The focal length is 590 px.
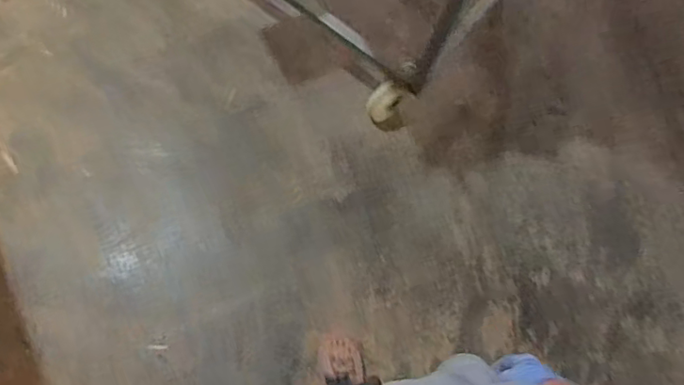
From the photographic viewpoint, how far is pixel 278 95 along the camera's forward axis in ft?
5.155

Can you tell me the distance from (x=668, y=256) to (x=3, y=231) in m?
1.637

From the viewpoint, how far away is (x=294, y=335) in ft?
4.618

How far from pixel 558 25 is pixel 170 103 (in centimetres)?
103.9

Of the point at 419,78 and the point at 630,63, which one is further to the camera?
the point at 630,63

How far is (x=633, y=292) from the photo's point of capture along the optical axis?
146.1cm

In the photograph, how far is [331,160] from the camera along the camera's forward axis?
154.5 centimetres

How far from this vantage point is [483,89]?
1.600 metres

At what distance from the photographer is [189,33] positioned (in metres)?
1.579

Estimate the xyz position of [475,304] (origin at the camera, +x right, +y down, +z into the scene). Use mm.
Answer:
(329, 278, 1466)

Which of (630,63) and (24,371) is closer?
(24,371)

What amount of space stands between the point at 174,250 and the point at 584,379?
105.8 centimetres

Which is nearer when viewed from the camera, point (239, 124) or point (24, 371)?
point (24, 371)

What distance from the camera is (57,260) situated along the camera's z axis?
4.668 ft

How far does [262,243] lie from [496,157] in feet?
2.136

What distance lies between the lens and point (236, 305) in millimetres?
1438

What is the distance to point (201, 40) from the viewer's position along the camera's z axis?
5.186 feet

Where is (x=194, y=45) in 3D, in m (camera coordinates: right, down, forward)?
(-0.400, -0.395, 1.574)

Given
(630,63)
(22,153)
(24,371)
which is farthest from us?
(630,63)

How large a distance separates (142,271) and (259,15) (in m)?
0.769

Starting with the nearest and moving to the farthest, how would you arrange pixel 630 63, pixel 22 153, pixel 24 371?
pixel 24 371 → pixel 22 153 → pixel 630 63

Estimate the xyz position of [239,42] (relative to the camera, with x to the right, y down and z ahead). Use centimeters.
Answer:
(-28.3, -40.9, 160.7)

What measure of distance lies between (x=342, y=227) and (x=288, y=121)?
317mm
